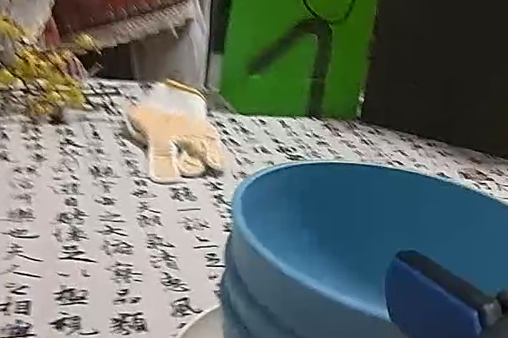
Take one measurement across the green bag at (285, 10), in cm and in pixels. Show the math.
Real span ≈ 19.5 cm
Edge pixels: (231, 2), (373, 24)
Apparent span = sqrt((373 - 231)^2 + (24 - 2)^2) = 144 px
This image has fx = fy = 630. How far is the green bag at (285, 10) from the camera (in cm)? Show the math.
Distance from the camera = focal length * real span / apparent span = 630 * 19.5 / 144 = 85.3 cm
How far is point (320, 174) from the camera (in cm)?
31.1
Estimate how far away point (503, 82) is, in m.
0.768
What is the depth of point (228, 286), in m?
0.230
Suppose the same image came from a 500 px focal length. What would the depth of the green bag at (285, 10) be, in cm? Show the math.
Distance from the camera = focal length * real span / apparent span = 500 * 19.5 / 144 = 67.7 cm
